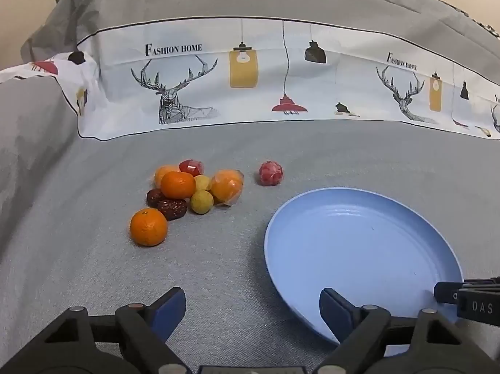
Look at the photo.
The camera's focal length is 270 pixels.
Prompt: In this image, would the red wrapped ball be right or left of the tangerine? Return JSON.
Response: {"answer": "right"}

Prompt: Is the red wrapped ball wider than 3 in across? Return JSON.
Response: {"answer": false}

